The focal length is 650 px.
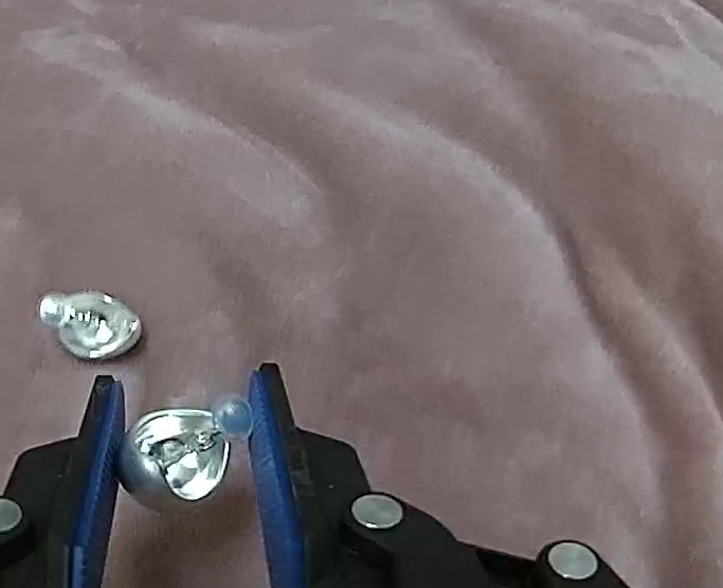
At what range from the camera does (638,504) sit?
0.13m

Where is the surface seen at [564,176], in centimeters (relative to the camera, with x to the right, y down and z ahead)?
(6.2, -3.3, 18.6)

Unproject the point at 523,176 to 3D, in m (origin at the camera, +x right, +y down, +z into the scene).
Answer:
(0.050, -0.033, 0.189)

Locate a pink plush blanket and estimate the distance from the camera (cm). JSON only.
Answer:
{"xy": [401, 48], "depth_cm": 22.7}

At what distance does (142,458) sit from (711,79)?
0.694 ft

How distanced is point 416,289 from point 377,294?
1.1 cm

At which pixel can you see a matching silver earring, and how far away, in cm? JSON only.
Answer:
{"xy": [91, 324], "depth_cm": 17.0}

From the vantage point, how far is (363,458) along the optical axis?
15.0 cm

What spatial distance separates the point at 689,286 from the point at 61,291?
179 mm

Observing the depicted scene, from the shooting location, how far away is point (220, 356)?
0.17 m

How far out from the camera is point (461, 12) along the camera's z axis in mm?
234

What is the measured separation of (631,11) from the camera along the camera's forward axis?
22.3 centimetres

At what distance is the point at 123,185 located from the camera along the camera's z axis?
20.3 centimetres

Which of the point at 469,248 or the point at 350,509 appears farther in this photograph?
the point at 469,248

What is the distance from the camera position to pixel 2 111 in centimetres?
23.6

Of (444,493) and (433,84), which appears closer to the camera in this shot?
(444,493)

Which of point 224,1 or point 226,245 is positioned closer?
point 226,245

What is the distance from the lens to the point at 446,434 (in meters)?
0.15
